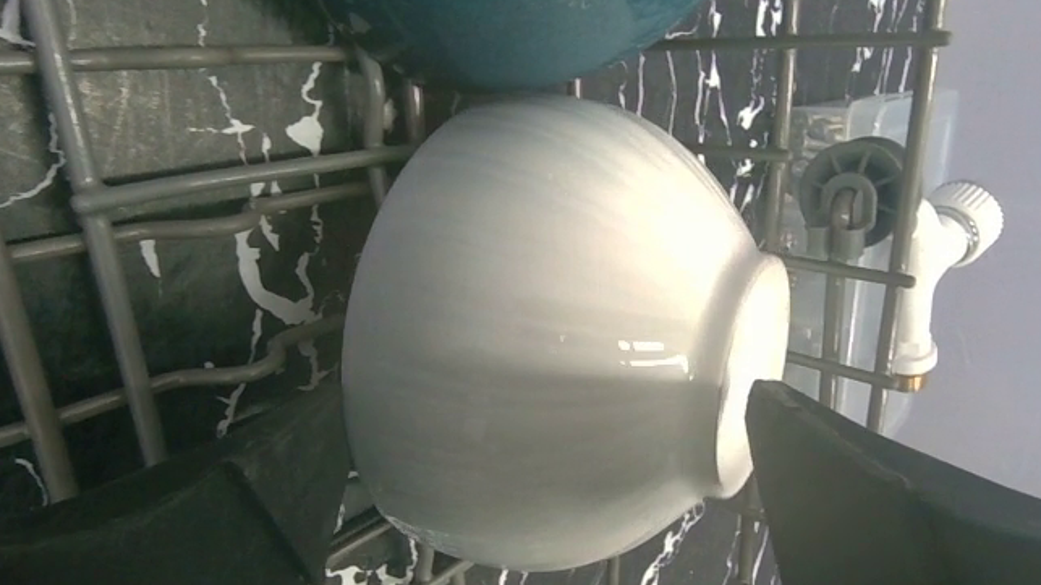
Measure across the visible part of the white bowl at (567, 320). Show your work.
Physical span ≈ 9.3 cm
Edges: (491, 564), (635, 116)
Span in the image = √((635 − 491)² + (564 − 116)²) = 471 px
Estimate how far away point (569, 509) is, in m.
0.13
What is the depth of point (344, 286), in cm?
16.3
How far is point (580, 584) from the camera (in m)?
0.27
